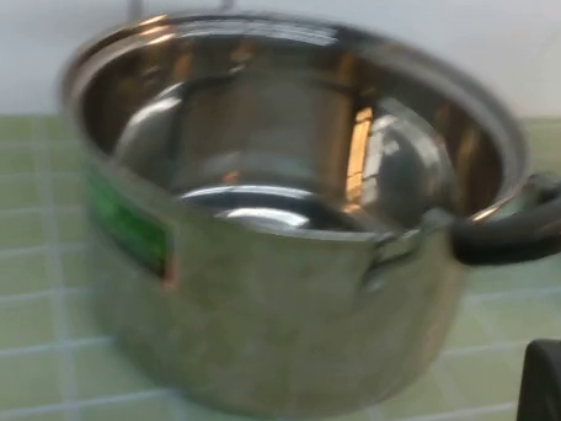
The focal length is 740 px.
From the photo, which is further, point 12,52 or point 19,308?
point 12,52

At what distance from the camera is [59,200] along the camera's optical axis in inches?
20.68

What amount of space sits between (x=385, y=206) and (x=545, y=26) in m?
0.293

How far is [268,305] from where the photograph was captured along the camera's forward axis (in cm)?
33.0

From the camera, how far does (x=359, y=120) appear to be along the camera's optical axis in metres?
0.500

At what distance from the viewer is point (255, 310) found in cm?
33.3

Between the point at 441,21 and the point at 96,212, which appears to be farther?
the point at 441,21

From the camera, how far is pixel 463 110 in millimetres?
447

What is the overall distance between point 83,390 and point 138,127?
0.166 m

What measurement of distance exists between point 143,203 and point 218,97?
197 millimetres

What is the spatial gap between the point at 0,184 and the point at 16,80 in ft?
0.348

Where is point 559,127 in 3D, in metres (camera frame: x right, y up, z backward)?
(0.278, 0.083, -0.742)

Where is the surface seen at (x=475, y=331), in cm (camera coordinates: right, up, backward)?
(12.2, -7.6, -46.6)

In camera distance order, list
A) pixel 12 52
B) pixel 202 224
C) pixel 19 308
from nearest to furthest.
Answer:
pixel 202 224 < pixel 19 308 < pixel 12 52

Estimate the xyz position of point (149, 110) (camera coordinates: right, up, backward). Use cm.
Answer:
(-8.3, 6.4, -47.1)

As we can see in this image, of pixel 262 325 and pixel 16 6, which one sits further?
pixel 16 6

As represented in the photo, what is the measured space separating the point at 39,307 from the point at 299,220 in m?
0.183

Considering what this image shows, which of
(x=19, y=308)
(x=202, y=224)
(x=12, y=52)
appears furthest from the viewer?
(x=12, y=52)

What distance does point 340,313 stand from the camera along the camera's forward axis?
33.5 centimetres

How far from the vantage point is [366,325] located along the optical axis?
0.346 meters

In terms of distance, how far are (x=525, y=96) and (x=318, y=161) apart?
0.992ft

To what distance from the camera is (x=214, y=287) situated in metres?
0.330

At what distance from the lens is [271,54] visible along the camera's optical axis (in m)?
0.494
